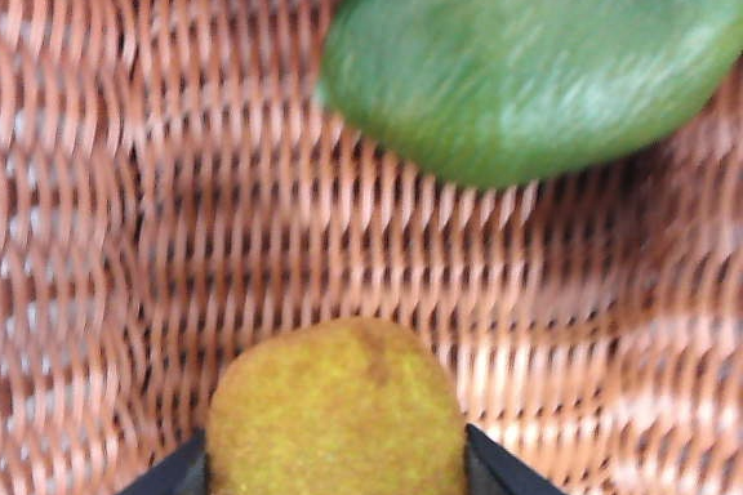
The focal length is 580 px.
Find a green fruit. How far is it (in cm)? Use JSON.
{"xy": [524, 77], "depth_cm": 10.4}
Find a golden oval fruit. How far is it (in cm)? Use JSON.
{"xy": [337, 464], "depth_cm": 10.3}
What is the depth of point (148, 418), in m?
0.17
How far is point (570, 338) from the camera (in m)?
0.16
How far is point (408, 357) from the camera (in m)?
0.11
